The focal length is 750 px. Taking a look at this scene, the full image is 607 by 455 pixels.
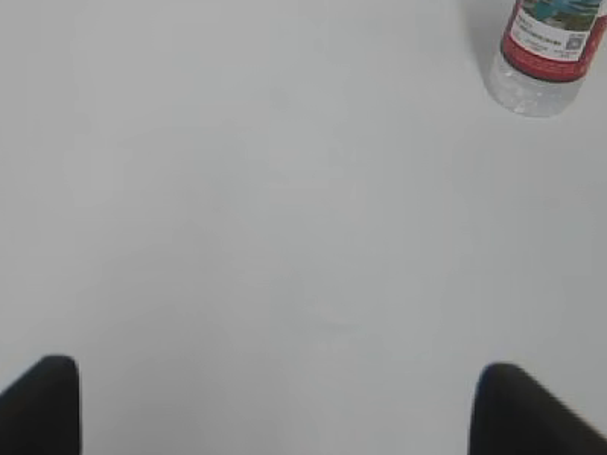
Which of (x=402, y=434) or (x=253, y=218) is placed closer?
(x=402, y=434)

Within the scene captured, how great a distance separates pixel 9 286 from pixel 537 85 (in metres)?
0.365

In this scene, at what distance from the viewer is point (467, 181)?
491mm

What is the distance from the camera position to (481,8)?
0.633 m

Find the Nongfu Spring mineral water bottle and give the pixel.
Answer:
[563,0]

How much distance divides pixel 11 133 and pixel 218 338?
0.693 ft

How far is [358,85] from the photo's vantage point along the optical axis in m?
0.549

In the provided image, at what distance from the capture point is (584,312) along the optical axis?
429 mm

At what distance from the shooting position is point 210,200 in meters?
0.462

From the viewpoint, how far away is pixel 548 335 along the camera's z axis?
0.416m

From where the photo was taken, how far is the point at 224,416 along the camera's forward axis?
14.52 inches

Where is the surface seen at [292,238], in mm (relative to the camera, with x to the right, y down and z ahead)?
(-6, 6, 448)

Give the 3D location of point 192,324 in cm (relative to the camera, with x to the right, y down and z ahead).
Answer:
(-6.0, 5.2, 40.1)

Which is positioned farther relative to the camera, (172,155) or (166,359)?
(172,155)

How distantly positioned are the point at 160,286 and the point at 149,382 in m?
0.059

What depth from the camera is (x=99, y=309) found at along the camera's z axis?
0.402 meters

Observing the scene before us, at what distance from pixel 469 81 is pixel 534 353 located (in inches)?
9.26
